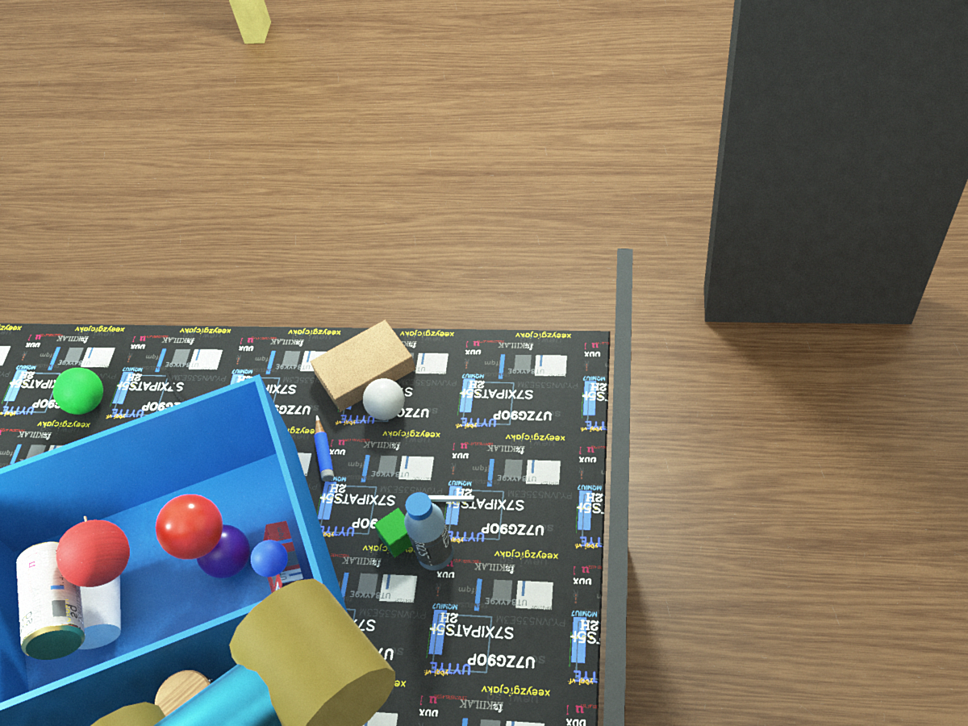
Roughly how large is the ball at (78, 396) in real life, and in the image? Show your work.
True span ≈ 6.5 cm
Edges: (78, 368), (78, 414)
Apparent span = 414 - 368 = 46 px
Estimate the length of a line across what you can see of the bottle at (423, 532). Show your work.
True span ≈ 4.6 cm
Edges: (409, 537), (445, 525)
Apparent span = sqrt((445 - 409)^2 + (537 - 525)^2) = 38 px
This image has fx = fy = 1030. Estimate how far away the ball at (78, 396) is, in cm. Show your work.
Distance = focal length * true span / apparent span = 1030 * 6.5 / 46 = 145.5 cm
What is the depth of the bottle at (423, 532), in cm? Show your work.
Distance = focal length * true span / apparent span = 1030 * 4.6 / 38 = 124.7 cm
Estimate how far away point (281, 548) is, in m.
1.209
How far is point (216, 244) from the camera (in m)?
2.686
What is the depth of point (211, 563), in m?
1.265
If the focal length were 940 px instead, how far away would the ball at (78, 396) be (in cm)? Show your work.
Distance = focal length * true span / apparent span = 940 * 6.5 / 46 = 132.8 cm
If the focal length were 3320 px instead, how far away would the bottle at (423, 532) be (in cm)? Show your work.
Distance = focal length * true span / apparent span = 3320 * 4.6 / 38 = 401.9 cm
